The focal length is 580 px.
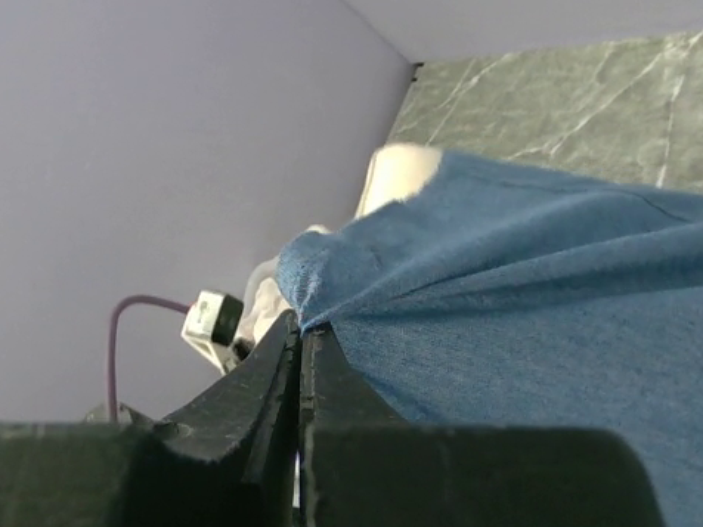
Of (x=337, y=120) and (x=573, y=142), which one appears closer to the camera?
(x=573, y=142)

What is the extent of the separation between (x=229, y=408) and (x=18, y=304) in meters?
0.792

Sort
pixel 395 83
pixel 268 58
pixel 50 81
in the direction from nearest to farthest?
1. pixel 50 81
2. pixel 268 58
3. pixel 395 83

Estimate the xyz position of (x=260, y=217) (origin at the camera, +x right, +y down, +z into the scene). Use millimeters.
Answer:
(-148, -75, 939)

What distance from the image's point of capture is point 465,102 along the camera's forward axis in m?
0.889

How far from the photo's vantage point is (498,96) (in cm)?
84.6

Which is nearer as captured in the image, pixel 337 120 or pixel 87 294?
pixel 87 294

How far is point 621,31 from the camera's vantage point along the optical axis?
719 millimetres

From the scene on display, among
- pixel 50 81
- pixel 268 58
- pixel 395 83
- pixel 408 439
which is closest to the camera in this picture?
pixel 408 439

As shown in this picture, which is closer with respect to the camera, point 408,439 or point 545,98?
point 408,439

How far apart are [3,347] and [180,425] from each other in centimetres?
81.1

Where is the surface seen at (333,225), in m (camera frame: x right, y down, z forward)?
(-0.033, -0.068, 1.026)

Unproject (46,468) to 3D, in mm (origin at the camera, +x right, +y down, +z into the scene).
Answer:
(-17, 12, 32)

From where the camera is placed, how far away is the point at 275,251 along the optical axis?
3.180ft

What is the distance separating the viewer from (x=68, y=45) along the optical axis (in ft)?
2.370

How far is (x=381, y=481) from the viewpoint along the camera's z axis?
3.2 cm

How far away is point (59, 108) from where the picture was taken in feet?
2.401

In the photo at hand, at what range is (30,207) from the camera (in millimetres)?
735

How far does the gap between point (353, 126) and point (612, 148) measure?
45.6 centimetres

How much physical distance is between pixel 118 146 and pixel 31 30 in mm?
176

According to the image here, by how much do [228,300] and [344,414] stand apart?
418mm

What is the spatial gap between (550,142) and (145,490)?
2.559 ft

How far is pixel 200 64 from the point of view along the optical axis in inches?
32.62
